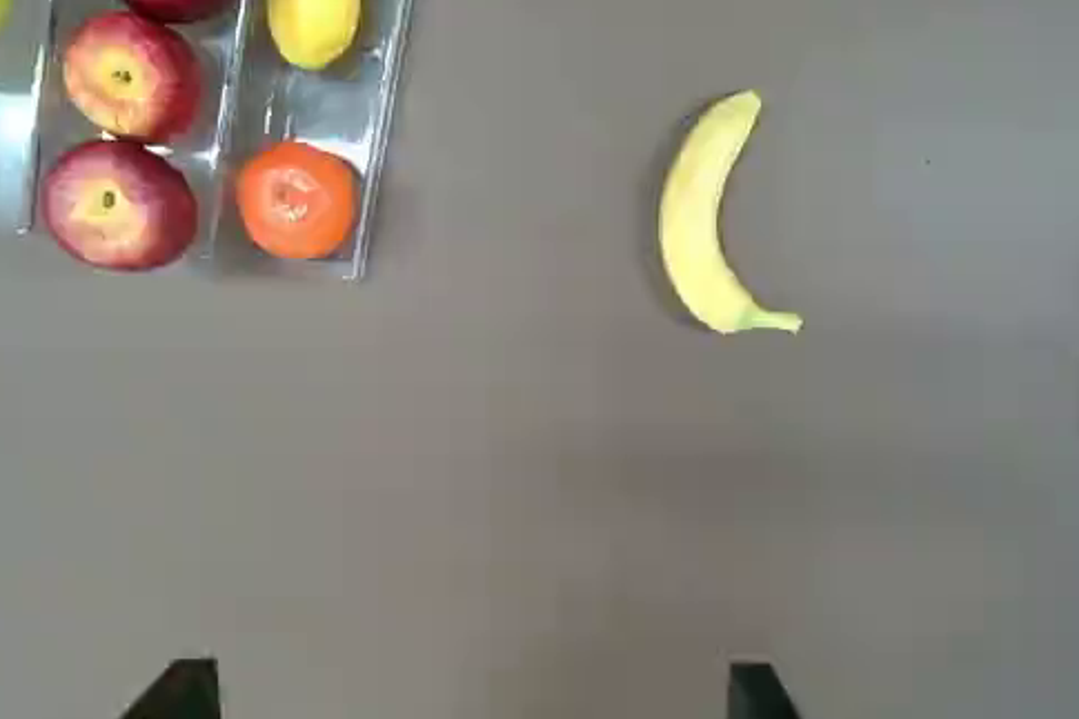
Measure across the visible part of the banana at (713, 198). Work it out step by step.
Physical size ~ 15.2 cm
Endpoints: (698, 117), (738, 329)
Size in pixels = sqrt((738 - 698)**2 + (329 - 117)**2) = 216 px
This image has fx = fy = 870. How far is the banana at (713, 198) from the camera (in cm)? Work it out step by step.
Depth = focal length * physical size / size in pixels = 870 * 15.2 / 216 = 61.2 cm
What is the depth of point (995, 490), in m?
0.669
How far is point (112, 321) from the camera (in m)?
0.633
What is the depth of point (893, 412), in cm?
65.6
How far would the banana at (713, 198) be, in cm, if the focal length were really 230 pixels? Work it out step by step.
Depth = focal length * physical size / size in pixels = 230 * 15.2 / 216 = 16.2 cm
